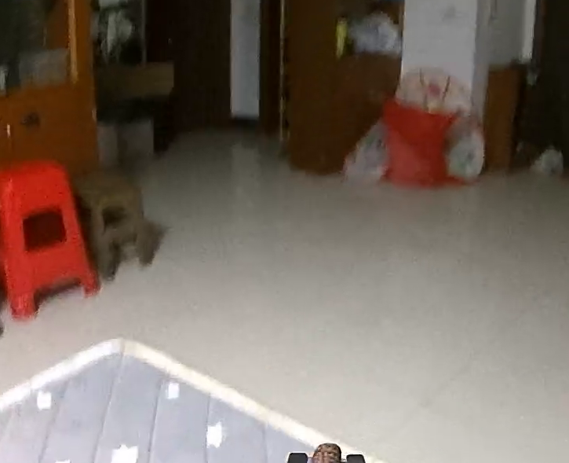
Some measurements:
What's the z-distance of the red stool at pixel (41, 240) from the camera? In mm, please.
Approx. 2213 millimetres.

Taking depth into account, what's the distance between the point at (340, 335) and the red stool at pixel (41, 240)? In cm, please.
Approx. 123.2 centimetres.

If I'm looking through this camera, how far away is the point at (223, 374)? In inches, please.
Approx. 71.3 inches.

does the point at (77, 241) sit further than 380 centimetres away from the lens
No.

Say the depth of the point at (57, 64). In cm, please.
Approx. 249.8 centimetres.

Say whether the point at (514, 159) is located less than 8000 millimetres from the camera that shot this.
Yes.

